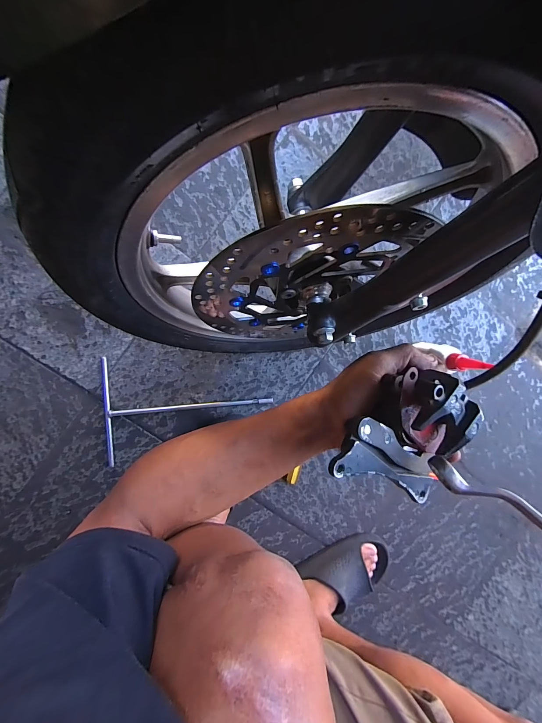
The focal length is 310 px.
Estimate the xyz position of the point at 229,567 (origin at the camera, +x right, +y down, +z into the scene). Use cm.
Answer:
(-2.9, 14.5, 21.6)

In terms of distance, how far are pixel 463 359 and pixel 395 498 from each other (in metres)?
0.334

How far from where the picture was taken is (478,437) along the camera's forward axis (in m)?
0.668

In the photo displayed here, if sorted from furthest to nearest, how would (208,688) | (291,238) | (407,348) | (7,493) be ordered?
(7,493), (407,348), (291,238), (208,688)

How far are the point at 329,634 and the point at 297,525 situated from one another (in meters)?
0.170

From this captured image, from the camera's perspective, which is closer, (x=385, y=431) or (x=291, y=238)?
(x=291, y=238)

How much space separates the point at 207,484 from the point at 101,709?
155 mm

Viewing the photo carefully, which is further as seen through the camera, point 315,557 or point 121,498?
point 315,557

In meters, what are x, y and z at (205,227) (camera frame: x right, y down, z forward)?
(-0.118, -0.238, 0.549)

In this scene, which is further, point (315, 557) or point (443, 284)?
point (315, 557)

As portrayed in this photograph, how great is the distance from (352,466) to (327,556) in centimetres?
49.1

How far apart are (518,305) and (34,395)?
956mm

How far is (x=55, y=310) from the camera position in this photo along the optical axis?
52.5 cm

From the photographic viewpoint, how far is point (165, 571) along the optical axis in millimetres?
226

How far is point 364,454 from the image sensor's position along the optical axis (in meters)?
0.238

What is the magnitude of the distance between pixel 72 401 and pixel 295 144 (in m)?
0.608

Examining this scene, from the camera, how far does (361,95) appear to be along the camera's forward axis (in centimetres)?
16.0

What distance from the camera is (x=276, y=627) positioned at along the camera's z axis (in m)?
0.181

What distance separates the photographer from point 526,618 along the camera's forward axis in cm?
71.2

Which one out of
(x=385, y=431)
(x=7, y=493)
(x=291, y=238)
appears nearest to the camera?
(x=291, y=238)

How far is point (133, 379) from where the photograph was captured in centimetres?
55.4

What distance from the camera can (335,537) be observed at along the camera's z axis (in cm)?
63.1

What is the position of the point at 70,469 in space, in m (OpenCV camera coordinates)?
(-0.360, 0.193, 0.552)
